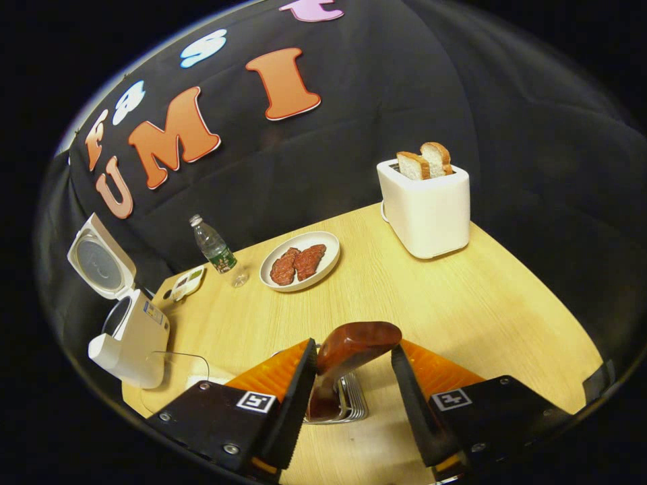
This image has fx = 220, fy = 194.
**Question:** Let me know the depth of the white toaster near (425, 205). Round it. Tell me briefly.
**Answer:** I'd say 29 centimetres.

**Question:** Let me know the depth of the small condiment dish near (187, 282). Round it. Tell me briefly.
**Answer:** I'd say 66 centimetres.

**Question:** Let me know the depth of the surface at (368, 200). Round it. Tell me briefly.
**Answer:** I'd say 67 centimetres.

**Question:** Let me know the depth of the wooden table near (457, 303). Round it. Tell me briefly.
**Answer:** I'd say 26 centimetres.

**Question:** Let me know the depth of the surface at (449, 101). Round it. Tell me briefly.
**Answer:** I'd say 44 centimetres.

